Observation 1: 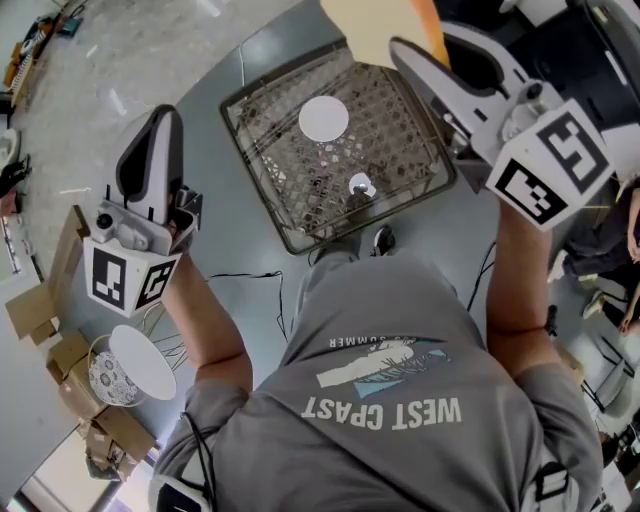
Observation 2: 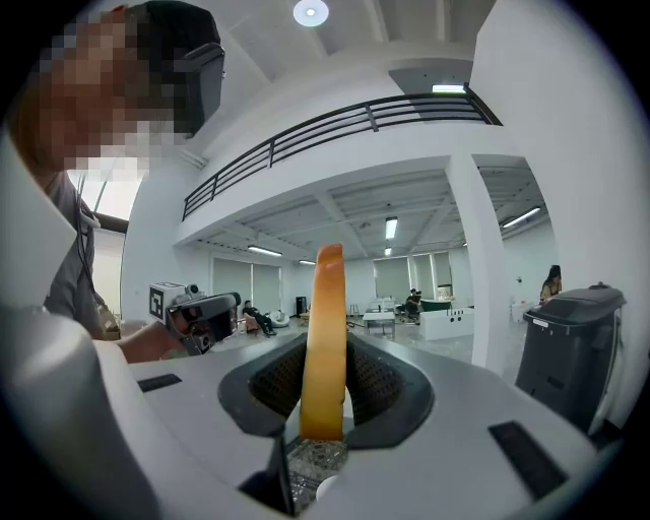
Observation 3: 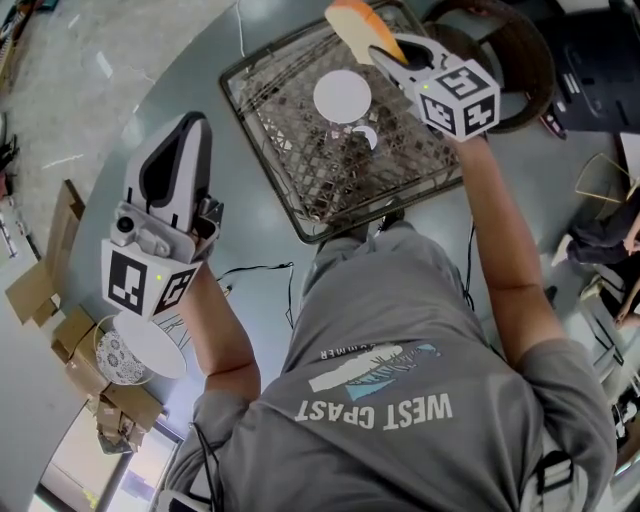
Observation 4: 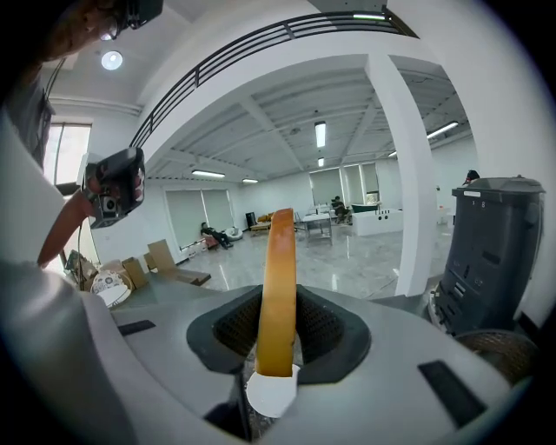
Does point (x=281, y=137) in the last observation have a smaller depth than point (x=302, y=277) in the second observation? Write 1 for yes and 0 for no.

1

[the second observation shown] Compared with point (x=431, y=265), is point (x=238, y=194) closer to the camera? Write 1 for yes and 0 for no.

1

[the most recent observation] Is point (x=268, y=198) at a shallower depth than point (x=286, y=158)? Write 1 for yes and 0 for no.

0

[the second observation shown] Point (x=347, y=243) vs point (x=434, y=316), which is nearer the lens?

point (x=434, y=316)

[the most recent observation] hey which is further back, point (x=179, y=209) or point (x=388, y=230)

point (x=179, y=209)

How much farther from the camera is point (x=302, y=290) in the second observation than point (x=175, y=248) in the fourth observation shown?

3.78 meters

